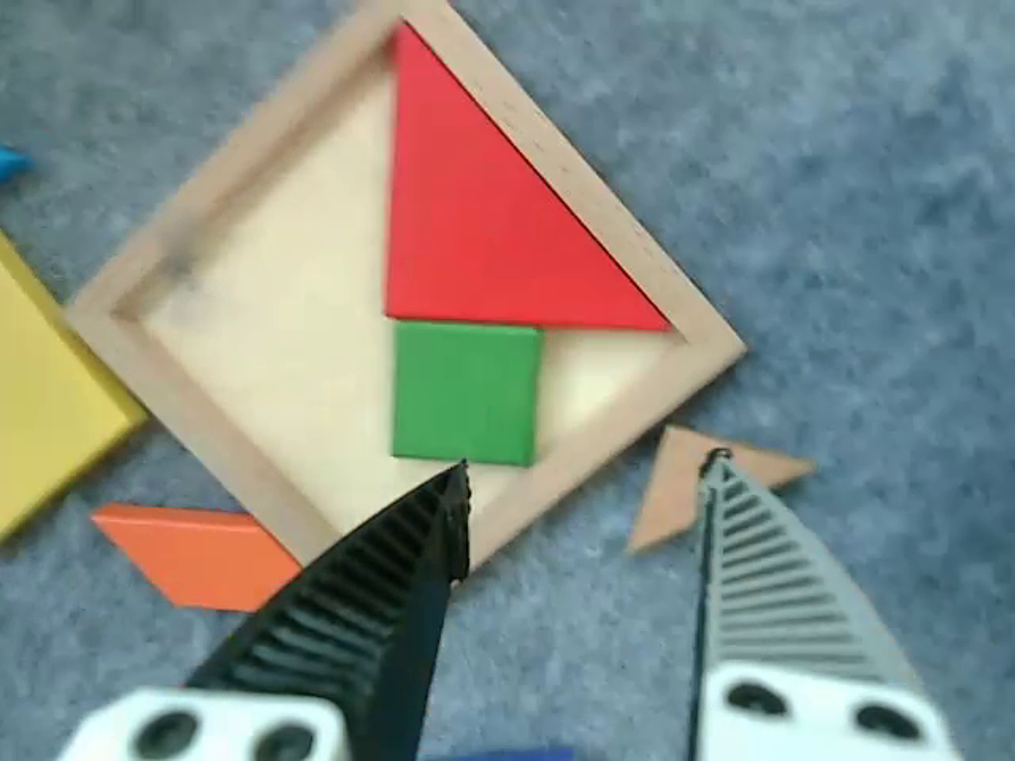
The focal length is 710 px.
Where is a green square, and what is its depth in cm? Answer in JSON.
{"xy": [467, 393], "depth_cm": 17.4}
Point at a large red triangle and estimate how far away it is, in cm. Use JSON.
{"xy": [476, 222], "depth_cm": 16.7}
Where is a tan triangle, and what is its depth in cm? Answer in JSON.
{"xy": [674, 482], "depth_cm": 17.4}
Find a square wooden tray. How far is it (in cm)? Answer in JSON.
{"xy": [205, 414], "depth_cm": 18.7}
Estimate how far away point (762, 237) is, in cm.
16.9
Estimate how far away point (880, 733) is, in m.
0.070
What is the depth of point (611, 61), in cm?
16.6
